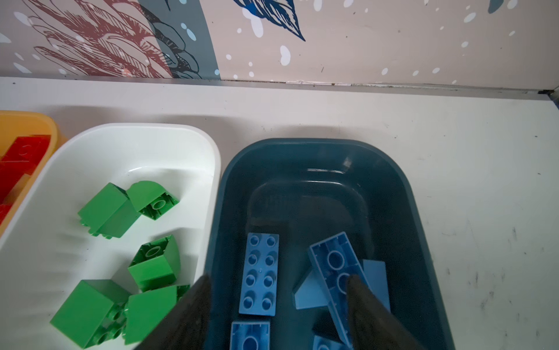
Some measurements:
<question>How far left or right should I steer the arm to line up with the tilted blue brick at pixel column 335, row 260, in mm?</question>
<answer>The TCP must translate sideways to align with the tilted blue brick at pixel column 335, row 260, by 46 millimetres to the right.</answer>
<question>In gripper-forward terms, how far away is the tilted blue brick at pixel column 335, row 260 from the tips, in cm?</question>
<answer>The fingertips would draw even with the tilted blue brick at pixel column 335, row 260 after a forward move of 4.6 centimetres.</answer>
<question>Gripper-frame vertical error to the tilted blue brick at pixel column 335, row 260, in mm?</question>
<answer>The up/down offset of the tilted blue brick at pixel column 335, row 260 from the tool axis, in the gripper's frame, is 40 millimetres down.</answer>
